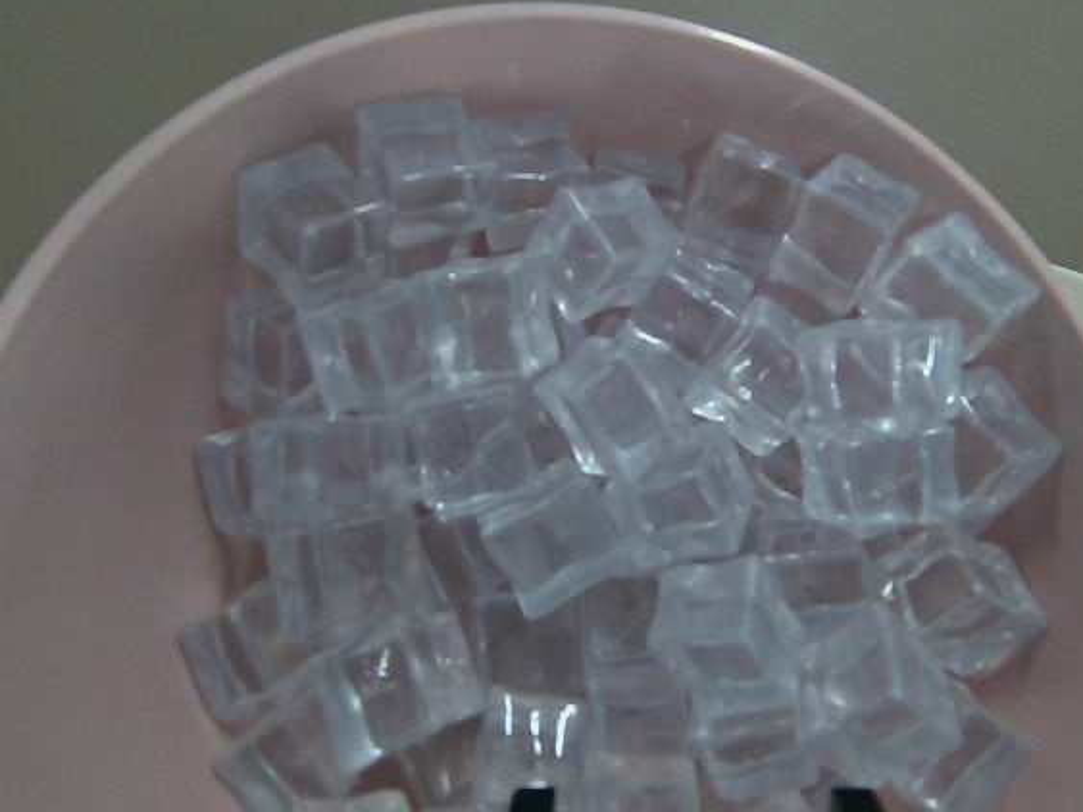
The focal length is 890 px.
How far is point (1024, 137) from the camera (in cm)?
32.0
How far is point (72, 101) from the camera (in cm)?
25.7
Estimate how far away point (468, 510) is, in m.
0.174
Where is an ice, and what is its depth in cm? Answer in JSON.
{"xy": [947, 274], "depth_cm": 17.9}
